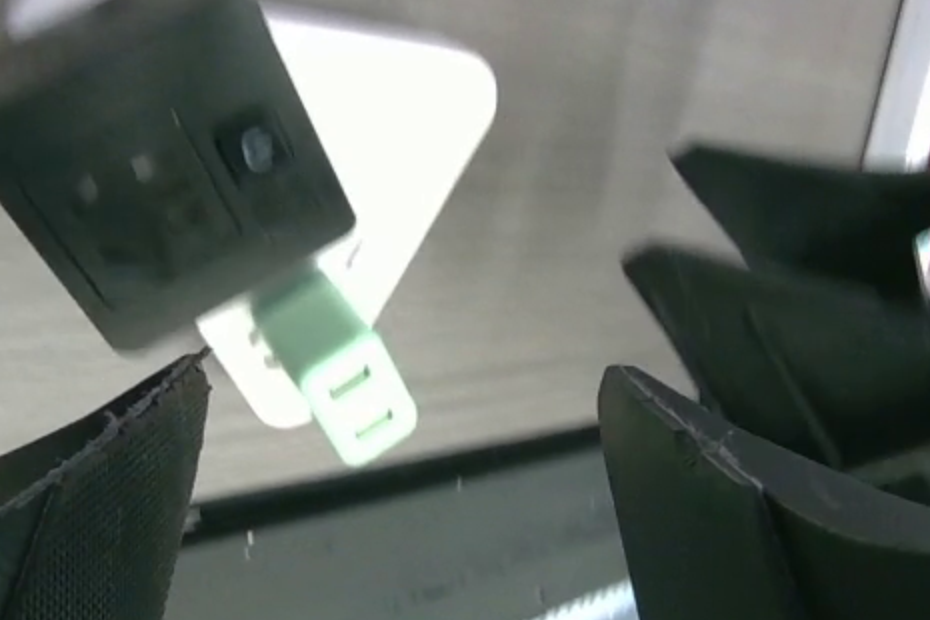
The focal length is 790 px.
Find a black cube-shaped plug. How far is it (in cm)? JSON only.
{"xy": [141, 137], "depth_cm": 14.5}
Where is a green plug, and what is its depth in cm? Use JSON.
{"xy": [319, 339], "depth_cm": 21.1}
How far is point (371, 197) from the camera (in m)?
0.242
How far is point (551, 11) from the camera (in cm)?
31.4
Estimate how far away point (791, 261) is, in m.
0.298
